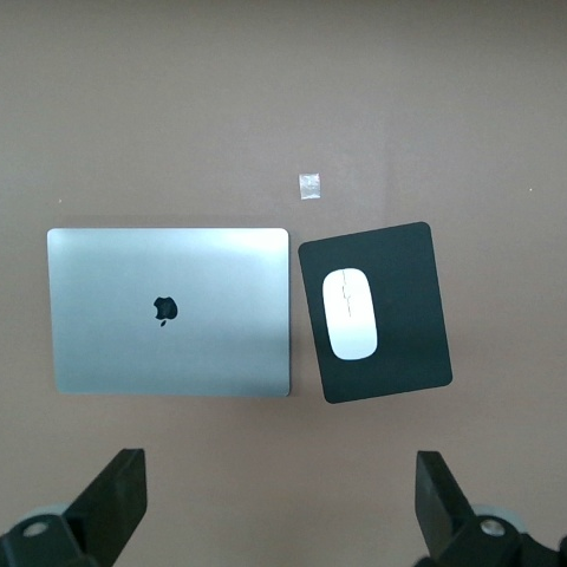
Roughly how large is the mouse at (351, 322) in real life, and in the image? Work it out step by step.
Physical span ≈ 11.5 cm
Edges: (343, 268), (357, 359)
Span in the image = √((357 − 343)² + (359 − 268)²) = 92 px
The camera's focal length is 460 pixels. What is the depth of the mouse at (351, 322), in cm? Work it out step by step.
Distance from the camera = focal length × physical span ÷ span in the image = 460 × 11.5 ÷ 92 = 57.5 cm
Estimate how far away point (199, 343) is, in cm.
57.0
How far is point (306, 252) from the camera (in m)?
0.56
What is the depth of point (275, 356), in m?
0.57
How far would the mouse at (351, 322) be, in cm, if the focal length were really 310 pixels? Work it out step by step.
Distance from the camera = focal length × physical span ÷ span in the image = 310 × 11.5 ÷ 92 = 38.8 cm
